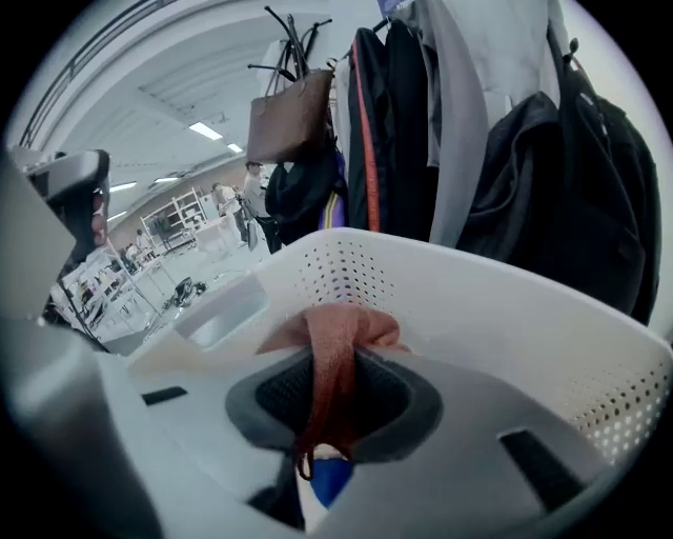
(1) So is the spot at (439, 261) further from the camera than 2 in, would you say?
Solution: yes
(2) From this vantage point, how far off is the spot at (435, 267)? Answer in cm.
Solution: about 9.8 cm
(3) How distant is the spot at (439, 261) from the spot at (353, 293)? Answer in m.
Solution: about 0.105 m
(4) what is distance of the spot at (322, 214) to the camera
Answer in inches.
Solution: about 22.3 in
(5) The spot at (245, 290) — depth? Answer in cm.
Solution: about 11.6 cm
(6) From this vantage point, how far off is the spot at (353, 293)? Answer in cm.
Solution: about 18.3 cm
